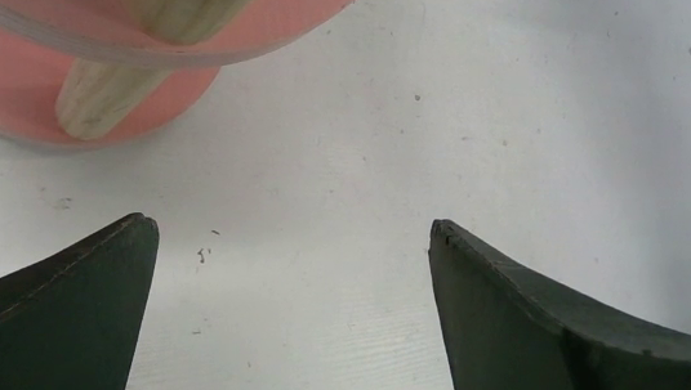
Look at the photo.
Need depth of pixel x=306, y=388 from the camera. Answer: I'd estimate 36.1 centimetres.
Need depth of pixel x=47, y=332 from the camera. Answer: I'd estimate 8.8 centimetres.
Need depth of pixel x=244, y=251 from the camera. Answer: I'd estimate 34.4 centimetres.
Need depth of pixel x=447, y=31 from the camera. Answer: I'd estimate 44.5 centimetres.
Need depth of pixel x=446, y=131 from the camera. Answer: I'd estimate 43.7 centimetres.
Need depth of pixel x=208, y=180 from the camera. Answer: I'd estimate 33.5 centimetres.
